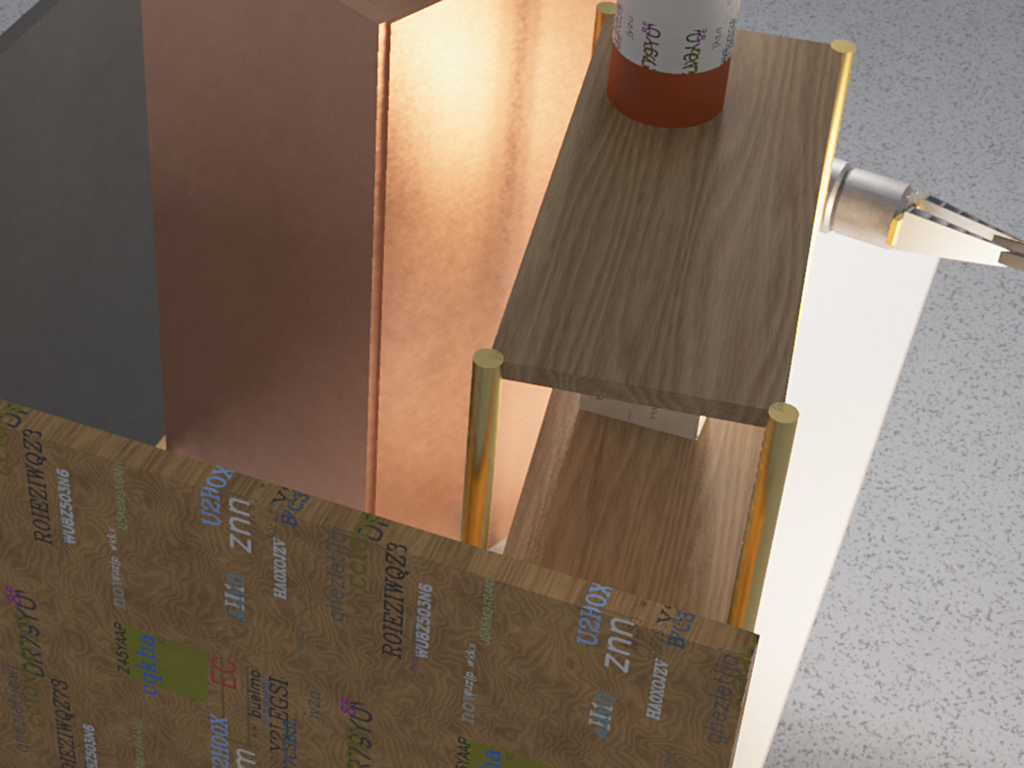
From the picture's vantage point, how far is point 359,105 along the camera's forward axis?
1.378 m

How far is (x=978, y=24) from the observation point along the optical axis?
3.897m

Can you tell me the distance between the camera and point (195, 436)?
175.3 cm

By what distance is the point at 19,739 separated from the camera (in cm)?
139.8

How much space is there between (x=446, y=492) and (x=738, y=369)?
588mm

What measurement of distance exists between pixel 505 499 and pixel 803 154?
556 mm

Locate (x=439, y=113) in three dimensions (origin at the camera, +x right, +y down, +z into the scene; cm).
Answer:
(-5.0, -18.5, 141.1)

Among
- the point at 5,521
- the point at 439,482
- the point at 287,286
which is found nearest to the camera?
the point at 5,521

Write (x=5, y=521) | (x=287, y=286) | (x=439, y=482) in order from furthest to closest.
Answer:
(x=439, y=482) > (x=287, y=286) > (x=5, y=521)

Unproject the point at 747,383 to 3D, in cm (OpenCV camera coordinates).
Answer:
(12.7, 0.0, 111.2)

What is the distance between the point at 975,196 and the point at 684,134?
2272mm

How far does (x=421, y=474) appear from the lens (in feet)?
5.350

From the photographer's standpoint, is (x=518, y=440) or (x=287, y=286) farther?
(x=518, y=440)

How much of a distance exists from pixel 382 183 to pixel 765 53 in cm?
27.2

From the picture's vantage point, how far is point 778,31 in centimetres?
382.8

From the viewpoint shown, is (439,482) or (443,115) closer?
(443,115)

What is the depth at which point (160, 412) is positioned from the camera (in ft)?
8.994

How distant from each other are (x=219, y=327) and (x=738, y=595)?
611 mm

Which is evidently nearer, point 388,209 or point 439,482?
point 388,209

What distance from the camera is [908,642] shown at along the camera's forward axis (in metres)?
2.672

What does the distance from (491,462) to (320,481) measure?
1.640ft

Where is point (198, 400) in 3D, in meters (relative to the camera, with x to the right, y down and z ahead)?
(-0.261, 0.014, 1.721)

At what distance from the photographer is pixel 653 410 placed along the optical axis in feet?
4.827
